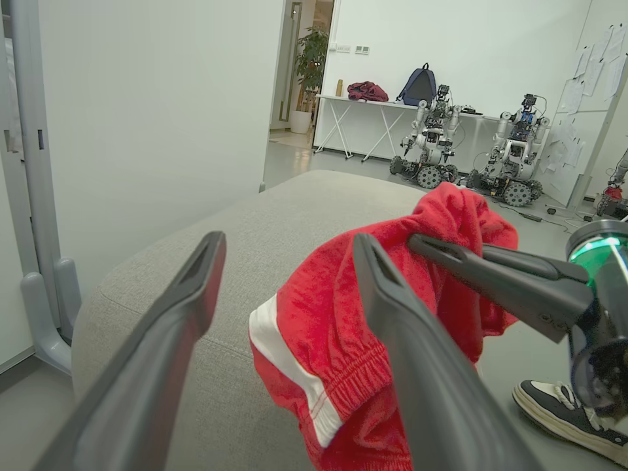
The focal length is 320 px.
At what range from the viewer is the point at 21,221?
19.70 inches

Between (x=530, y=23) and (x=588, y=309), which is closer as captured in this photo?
(x=588, y=309)

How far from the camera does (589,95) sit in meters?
2.794

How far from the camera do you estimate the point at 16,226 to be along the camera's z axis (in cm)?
49.4

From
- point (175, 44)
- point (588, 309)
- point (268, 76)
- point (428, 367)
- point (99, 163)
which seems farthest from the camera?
point (268, 76)

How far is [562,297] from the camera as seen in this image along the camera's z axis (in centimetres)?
14.4

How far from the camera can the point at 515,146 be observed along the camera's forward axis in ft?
10.282

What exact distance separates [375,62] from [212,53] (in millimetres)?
3466

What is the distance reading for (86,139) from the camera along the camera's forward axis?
1.900 ft

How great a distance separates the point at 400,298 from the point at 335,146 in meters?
4.364

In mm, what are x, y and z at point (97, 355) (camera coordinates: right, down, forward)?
(-275, 154, 379)

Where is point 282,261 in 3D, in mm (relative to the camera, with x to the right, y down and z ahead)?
(-48, 40, 488)

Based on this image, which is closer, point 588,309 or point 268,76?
point 588,309

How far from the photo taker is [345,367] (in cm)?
16.2

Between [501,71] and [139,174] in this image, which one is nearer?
[139,174]

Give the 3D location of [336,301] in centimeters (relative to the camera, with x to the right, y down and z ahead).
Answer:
(1.2, 3.7, 18.1)

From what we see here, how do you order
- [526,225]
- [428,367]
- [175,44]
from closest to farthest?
1. [428,367]
2. [175,44]
3. [526,225]

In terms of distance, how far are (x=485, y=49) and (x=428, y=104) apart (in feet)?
2.409

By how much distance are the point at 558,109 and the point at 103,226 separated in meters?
4.113

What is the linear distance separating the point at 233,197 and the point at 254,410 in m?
0.963

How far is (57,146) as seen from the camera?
1.732ft

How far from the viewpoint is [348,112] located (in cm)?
404.8

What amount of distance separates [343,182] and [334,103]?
3.349 m
